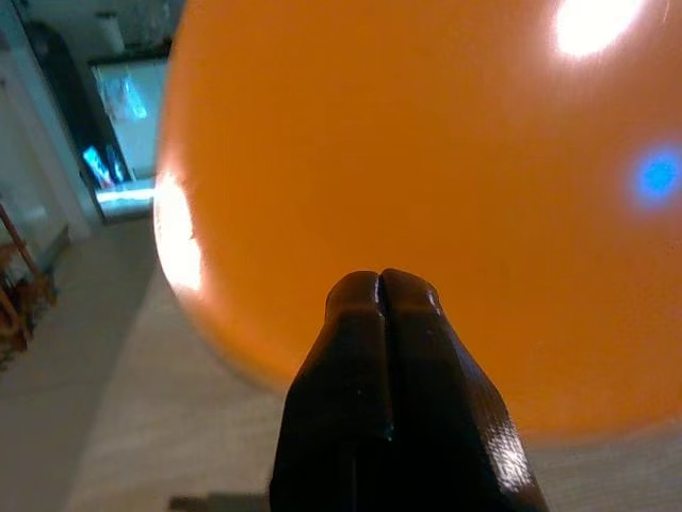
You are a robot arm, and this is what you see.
Question: Estimate, in the real 3D scene, the distance from the spot at <372, 348> to the spot at <359, 335>. (Unit: cm) Use a full sentence.
Answer: distance from the spot at <372, 348> to the spot at <359, 335> is roughly 0.4 cm

Question: Distance of the spot at <594, 60> from the lens? (Unit: cm) Use a full sentence.
Answer: The spot at <594, 60> sits 13.7 cm from the camera.

Question: From where the camera sits, does the spot at <372, 348> lie nearer than the spot at <193, 190>?
Answer: Yes

